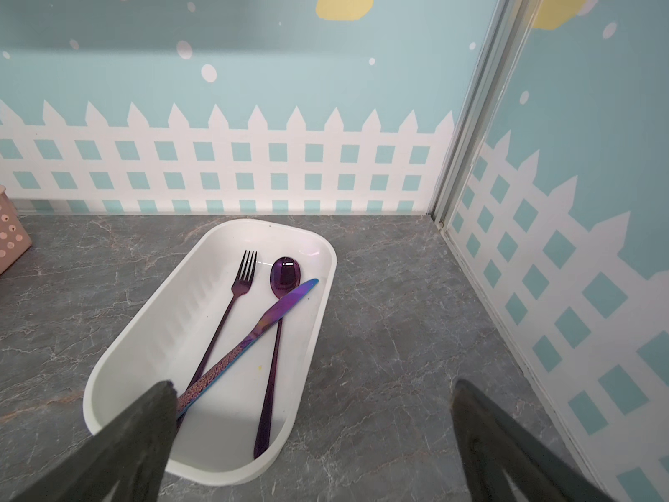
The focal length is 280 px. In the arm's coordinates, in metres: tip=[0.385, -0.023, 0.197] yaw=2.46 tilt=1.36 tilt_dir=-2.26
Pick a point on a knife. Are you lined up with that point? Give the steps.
Knife: pixel (285, 304)
Going straight down, the gripper lands: below the image
Gap right in the image: about -0.026 m
Gap up in the image: about 0.178 m
Image right, in the arm's axes = (cos(yaw), sin(yaw)) = (cos(2.46), sin(2.46)) = (-0.777, 0.630)
Image up, in the arm's axes = (-sin(yaw), cos(yaw)) = (-0.630, -0.777)
Move = gap right * image right + gap up * image up = -0.026 * (-0.777, 0.630) + 0.178 * (-0.630, -0.777) = (-0.092, -0.155) m
New position = tip + move = (0.385, -0.023) + (-0.092, -0.155) = (0.293, -0.178) m
Distance to move = sqrt((-0.092)^2 + (-0.155)^2) = 0.180 m
Lined up (within 0.02 m)? 0.180 >= 0.02, so no
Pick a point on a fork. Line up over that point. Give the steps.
Fork: pixel (243, 281)
Going straight down, the gripper lands: below the image
Gap right in the image: about -0.084 m
Gap up in the image: about 0.216 m
Image right, in the arm's axes = (cos(yaw), sin(yaw)) = (cos(2.46), sin(2.46)) = (-0.777, 0.630)
Image up, in the arm's axes = (-sin(yaw), cos(yaw)) = (-0.630, -0.777)
Move = gap right * image right + gap up * image up = -0.084 * (-0.777, 0.630) + 0.216 * (-0.630, -0.777) = (-0.071, -0.221) m
New position = tip + move = (0.385, -0.023) + (-0.071, -0.221) = (0.314, -0.244) m
Distance to move = sqrt((-0.071)^2 + (-0.221)^2) = 0.232 m
Lined up before moving (within 0.02 m)? 0.232 >= 0.02, so no
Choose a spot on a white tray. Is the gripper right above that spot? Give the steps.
White tray: pixel (157, 349)
Going straight down, the gripper lands: below the image
Gap right in the image: about -0.149 m
Gap up in the image: about 0.114 m
Image right, in the arm's axes = (cos(yaw), sin(yaw)) = (cos(2.46), sin(2.46)) = (-0.777, 0.630)
Image up, in the arm's axes = (-sin(yaw), cos(yaw)) = (-0.630, -0.777)
Move = gap right * image right + gap up * image up = -0.149 * (-0.777, 0.630) + 0.114 * (-0.630, -0.777) = (0.044, -0.182) m
New position = tip + move = (0.385, -0.023) + (0.044, -0.182) = (0.429, -0.205) m
Distance to move = sqrt(0.044^2 + (-0.182)^2) = 0.187 m
Lined up (within 0.02 m)? 0.187 >= 0.02, so no
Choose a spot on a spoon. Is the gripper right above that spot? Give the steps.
Spoon: pixel (285, 272)
Going straight down, the gripper lands: below the image
Gap right in the image: about -0.028 m
Gap up in the image: about 0.214 m
Image right, in the arm's axes = (cos(yaw), sin(yaw)) = (cos(2.46), sin(2.46)) = (-0.777, 0.630)
Image up, in the arm's axes = (-sin(yaw), cos(yaw)) = (-0.630, -0.777)
Move = gap right * image right + gap up * image up = -0.028 * (-0.777, 0.630) + 0.214 * (-0.630, -0.777) = (-0.113, -0.184) m
New position = tip + move = (0.385, -0.023) + (-0.113, -0.184) = (0.272, -0.207) m
Distance to move = sqrt((-0.113)^2 + (-0.184)^2) = 0.216 m
Lined up (within 0.02 m)? 0.216 >= 0.02, so no
